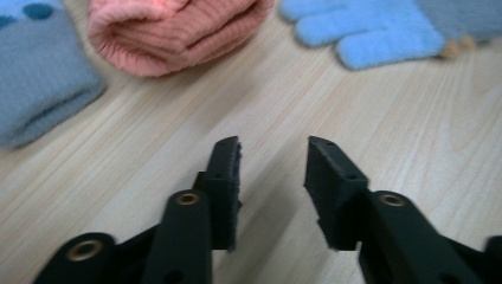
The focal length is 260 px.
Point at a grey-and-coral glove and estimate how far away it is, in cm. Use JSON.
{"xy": [177, 36], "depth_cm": 10.3}
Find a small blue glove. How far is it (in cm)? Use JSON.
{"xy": [34, 89], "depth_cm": 12.0}
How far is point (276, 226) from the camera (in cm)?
11.7
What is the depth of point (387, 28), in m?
0.15
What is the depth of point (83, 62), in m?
0.13
